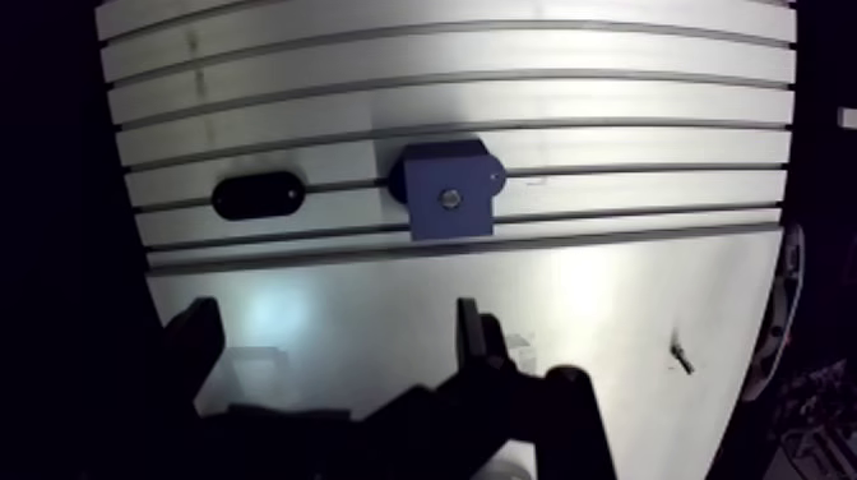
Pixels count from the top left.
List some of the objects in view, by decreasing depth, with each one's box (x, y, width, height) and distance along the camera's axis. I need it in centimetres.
black oval plate: [210, 172, 96, 49]; 48.3 cm
blue block: [400, 140, 106, 100]; 42.1 cm

